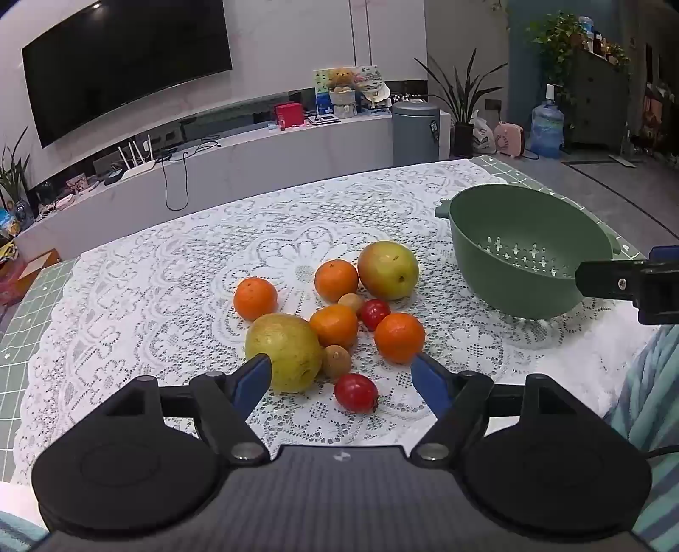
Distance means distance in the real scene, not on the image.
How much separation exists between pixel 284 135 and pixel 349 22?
32.76 inches

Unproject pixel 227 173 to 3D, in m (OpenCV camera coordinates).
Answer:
(-0.579, -0.561, 1.483)

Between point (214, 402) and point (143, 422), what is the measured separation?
0.87 inches

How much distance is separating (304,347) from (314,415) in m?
0.06

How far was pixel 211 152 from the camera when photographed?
4.556ft

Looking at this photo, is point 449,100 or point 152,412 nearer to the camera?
point 152,412

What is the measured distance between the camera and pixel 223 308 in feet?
1.16

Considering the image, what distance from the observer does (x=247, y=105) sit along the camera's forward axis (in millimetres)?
1551

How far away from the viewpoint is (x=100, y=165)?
1.39m

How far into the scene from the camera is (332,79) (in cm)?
153.7

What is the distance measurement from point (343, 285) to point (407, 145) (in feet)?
4.64

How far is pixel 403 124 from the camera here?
1.43 m

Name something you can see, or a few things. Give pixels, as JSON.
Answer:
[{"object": "white lace cloth", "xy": [170, 276]}]

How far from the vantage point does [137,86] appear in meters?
1.15

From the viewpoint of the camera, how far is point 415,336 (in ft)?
0.85

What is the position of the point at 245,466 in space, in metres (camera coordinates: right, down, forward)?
(-0.020, 0.038, 0.057)

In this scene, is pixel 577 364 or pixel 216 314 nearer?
pixel 577 364

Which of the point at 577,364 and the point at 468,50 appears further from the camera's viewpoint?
the point at 468,50
